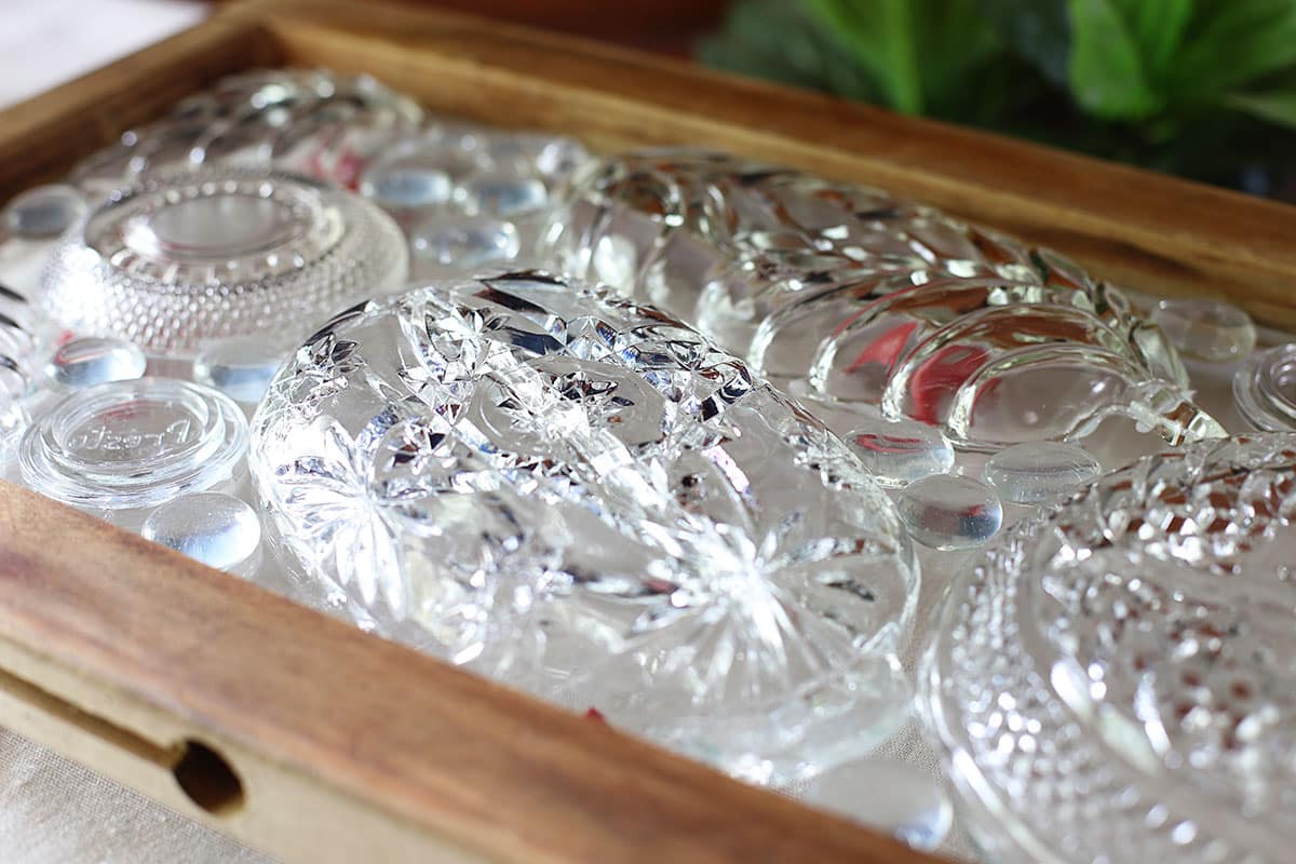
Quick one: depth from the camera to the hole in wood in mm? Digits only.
489

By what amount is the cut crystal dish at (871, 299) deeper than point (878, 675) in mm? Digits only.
106

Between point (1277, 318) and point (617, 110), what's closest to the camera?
point (1277, 318)

